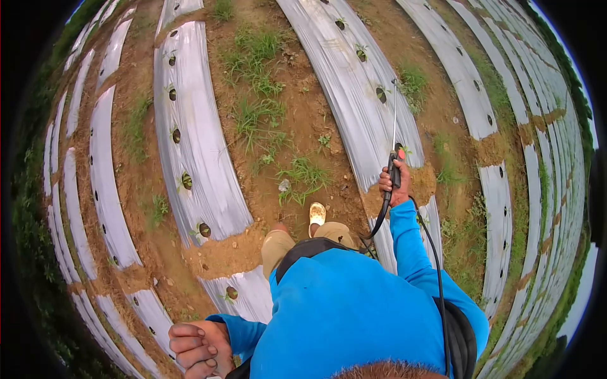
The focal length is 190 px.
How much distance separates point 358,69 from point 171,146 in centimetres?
141.7

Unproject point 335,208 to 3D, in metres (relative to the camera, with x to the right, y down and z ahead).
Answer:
(0.200, 0.077, 1.370)

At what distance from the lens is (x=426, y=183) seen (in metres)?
1.200

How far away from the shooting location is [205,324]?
0.691ft

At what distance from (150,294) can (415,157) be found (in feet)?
8.568

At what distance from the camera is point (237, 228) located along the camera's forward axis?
1.218 m

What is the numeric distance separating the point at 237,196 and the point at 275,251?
2.205ft

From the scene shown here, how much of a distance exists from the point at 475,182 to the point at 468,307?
191.7 centimetres

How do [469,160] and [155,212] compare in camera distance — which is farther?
[469,160]

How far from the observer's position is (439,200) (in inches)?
55.12

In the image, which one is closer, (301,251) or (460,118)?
(301,251)

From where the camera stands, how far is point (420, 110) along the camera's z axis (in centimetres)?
127.8

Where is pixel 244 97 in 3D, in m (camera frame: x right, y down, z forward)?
(-0.445, -0.711, 1.193)

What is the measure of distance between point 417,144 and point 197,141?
1.540 m

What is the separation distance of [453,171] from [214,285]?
2.236 meters

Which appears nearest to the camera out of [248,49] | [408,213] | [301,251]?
[408,213]

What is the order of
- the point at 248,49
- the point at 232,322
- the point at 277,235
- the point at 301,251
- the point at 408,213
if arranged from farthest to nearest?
the point at 248,49, the point at 277,235, the point at 301,251, the point at 408,213, the point at 232,322

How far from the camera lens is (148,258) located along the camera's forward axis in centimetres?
130.1

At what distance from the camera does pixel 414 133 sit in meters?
1.208

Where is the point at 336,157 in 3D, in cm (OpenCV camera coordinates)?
(19.5, -27.9, 129.8)

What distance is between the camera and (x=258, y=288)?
45.88 inches

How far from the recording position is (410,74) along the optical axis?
1.186 m

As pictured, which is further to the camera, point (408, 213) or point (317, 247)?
point (317, 247)
